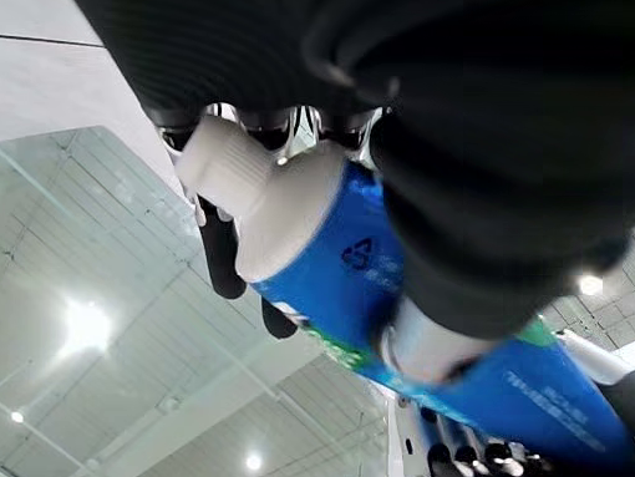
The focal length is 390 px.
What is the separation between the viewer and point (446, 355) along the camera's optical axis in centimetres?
10.2

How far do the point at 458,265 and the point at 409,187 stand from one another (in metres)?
0.016

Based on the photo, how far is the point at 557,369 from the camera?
118 mm

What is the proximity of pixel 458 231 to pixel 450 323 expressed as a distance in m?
0.034

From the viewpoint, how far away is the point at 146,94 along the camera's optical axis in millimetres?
91

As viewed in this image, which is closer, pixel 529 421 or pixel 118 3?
pixel 118 3

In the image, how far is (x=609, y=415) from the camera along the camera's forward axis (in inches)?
4.76

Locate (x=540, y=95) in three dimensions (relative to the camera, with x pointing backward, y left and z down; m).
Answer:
(-0.048, -0.026, -0.017)

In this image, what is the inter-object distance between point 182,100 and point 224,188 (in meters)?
0.024

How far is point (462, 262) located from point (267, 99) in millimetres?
54

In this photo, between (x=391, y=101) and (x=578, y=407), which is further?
(x=578, y=407)

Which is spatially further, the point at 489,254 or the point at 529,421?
the point at 529,421

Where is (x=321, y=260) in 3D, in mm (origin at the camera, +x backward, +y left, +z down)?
(-102, -1, 6)

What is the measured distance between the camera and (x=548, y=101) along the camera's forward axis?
4.8 centimetres

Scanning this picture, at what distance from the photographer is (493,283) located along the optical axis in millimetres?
69

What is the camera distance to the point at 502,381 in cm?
11.7

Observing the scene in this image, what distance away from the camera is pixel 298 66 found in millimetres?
75
